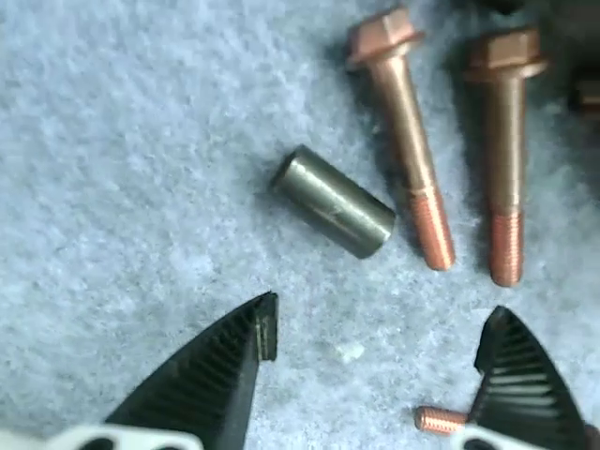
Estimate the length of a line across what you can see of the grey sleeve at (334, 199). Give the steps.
Actual size ~ 1.6 cm
Edge pixels: (317, 224), (350, 179)
Size in the image = sqrt((350 - 317)**2 + (224 - 179)**2) = 56 px
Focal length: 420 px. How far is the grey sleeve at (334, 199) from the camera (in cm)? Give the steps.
Distance = focal length * actual size / size in the image = 420 * 1.6 / 56 = 12.0 cm
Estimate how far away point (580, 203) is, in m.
0.13
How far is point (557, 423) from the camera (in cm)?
7.8
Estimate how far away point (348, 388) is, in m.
0.16
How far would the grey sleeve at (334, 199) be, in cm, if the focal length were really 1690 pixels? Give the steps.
Distance = focal length * actual size / size in the image = 1690 * 1.6 / 56 = 48.3 cm
